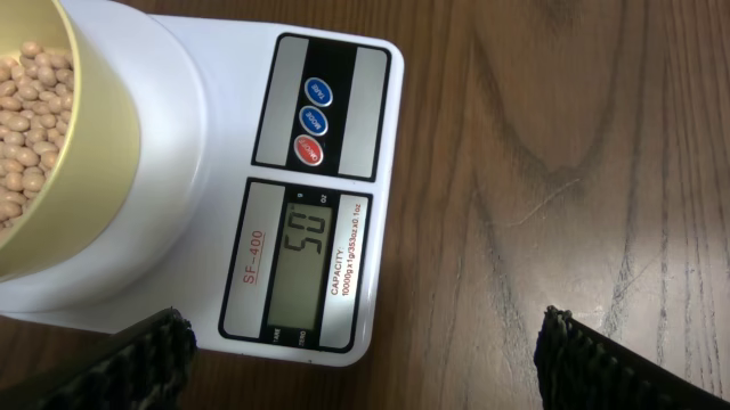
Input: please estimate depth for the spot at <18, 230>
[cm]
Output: 10.0 centimeters.
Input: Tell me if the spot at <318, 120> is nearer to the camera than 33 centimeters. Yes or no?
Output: Yes.
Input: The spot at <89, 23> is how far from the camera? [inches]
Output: 6.5 inches.
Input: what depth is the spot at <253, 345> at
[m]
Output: 0.150 meters.
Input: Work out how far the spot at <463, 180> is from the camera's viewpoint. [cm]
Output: 17.9 centimeters.
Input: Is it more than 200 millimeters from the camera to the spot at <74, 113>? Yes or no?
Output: No.
